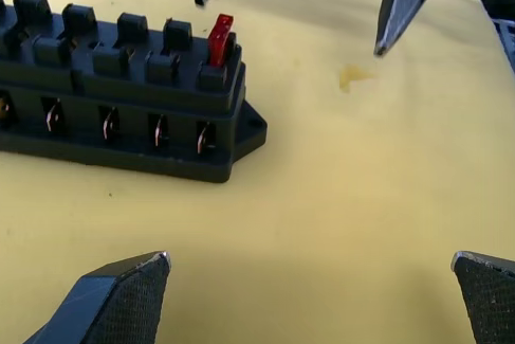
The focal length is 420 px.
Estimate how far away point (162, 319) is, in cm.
10.1
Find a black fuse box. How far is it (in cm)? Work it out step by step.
Pixel: (35, 82)
Edge pixels: (89, 164), (106, 23)
Size in pixels = sqrt((106 - 89)^2 + (164 - 23)^2) = 142 px
Actual size: about 4.6 cm
Depth = focal length * actual size / size in pixels = 420 * 4.6 / 142 = 13.6 cm
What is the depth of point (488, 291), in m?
0.089
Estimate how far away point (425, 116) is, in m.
0.179
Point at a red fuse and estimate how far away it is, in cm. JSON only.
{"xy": [223, 25], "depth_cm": 12.8}
